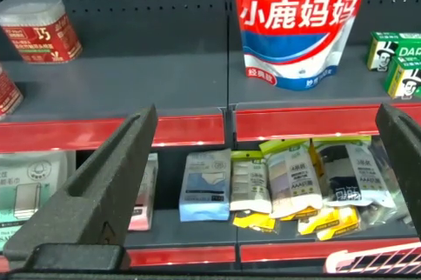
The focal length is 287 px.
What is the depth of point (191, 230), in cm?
68.6
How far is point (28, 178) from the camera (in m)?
0.683
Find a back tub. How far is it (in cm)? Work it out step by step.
Location: (40, 28)
Opposite edges: (10, 41), (68, 17)
Span in the image = √((68 − 10)² + (41 − 17)²) = 63 px
Actual span ≈ 9.0 cm
Distance = focal length × actual span / span in the image = 287 × 9.0 / 63 = 41.0 cm
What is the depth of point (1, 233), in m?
0.650
